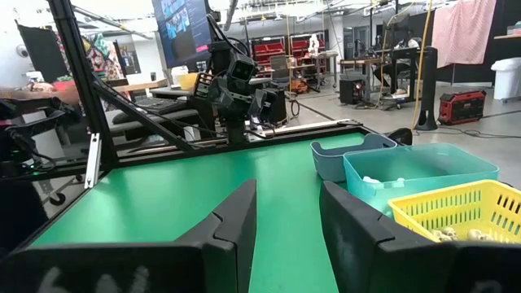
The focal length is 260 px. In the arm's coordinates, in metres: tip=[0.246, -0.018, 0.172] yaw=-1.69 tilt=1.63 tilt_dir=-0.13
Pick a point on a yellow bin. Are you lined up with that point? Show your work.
Yellow bin: pixel (478, 204)
Going straight down, the gripper lands: below the image
Error right in the image ≈ 0.248 m
Error up in the image ≈ 0.195 m
Image right, in the arm's axes = (cos(yaw), sin(yaw)) = (cos(-1.69), sin(-1.69)) = (-0.119, -0.993)
Image up, in the arm's axes = (-sin(yaw), cos(yaw)) = (0.993, -0.119)
Move = error right · image right + error up · image up = 0.248 · (-0.119, -0.993) + 0.195 · (0.993, -0.119) = (0.164, -0.269) m
New position = tip + move = (0.246, -0.018) + (0.164, -0.269) = (0.410, -0.287) m
Distance to move = √(0.164² + (-0.269)²) = 0.315 m
Lined up (within 0.02 m)? 0.315 ≥ 0.02, so no
